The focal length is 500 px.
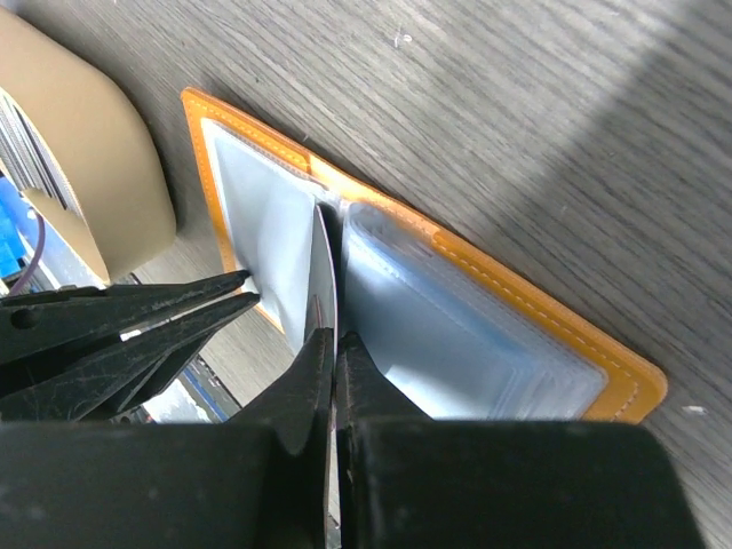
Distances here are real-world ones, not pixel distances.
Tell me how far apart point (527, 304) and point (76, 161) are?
0.179m

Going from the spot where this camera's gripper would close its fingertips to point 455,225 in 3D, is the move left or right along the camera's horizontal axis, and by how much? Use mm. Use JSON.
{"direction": "right", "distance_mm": 31}

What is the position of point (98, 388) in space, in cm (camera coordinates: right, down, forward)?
(-9.5, 4.0, 17.0)

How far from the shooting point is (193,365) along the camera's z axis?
40.8 centimetres

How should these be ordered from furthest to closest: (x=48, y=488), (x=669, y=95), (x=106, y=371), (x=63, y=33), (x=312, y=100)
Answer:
(x=63, y=33), (x=106, y=371), (x=312, y=100), (x=669, y=95), (x=48, y=488)

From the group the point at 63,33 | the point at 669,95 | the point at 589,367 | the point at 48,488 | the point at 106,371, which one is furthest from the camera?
the point at 63,33

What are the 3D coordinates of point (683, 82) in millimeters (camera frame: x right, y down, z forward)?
(45, -27, 72)

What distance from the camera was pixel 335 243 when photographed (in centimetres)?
14.2

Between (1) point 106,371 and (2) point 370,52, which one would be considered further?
(1) point 106,371

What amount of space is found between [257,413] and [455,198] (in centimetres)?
6.4

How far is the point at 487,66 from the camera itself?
0.302 feet

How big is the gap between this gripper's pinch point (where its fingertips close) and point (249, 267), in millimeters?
67

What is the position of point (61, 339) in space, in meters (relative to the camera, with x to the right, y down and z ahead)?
(-0.107, 0.023, 0.168)

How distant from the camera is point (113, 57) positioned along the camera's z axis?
0.207m

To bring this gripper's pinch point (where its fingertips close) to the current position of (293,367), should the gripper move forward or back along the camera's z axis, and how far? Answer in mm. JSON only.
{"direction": "back", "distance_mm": 41}

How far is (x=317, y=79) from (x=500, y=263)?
65mm

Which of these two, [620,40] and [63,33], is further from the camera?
[63,33]

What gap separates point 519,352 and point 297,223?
0.079 m

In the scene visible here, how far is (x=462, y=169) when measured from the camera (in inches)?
4.25

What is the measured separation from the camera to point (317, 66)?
0.405 feet

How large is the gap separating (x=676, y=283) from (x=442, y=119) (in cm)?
5.4

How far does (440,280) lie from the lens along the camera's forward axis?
11.7cm

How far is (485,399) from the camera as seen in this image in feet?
0.389

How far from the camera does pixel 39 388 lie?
0.160 meters

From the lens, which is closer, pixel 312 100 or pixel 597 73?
pixel 597 73

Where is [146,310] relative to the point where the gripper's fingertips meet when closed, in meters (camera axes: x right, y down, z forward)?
(-0.074, -0.006, 0.035)

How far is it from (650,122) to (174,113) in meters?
0.171
